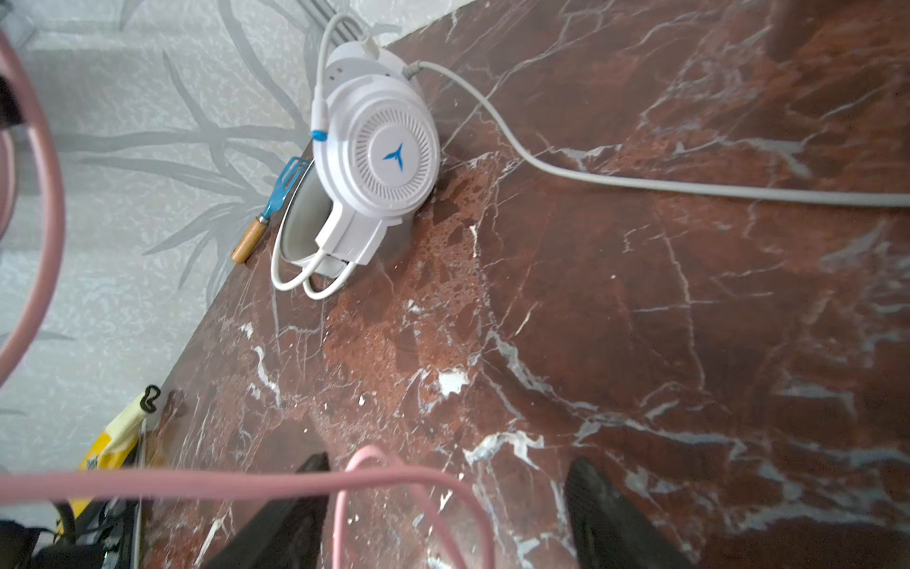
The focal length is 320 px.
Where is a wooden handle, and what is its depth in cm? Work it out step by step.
Position in the image: (244, 247)
Edges: (235, 262), (261, 221)
Apparent size = √((261 − 235)² + (262 − 221)²) = 49 px
Actual size ≈ 7.9 cm
Distance from the camera = focal length × actual size / apparent size = 320 × 7.9 / 49 = 51.6 cm
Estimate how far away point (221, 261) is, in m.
0.62
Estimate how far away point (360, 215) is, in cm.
24.4
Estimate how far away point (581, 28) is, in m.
0.24
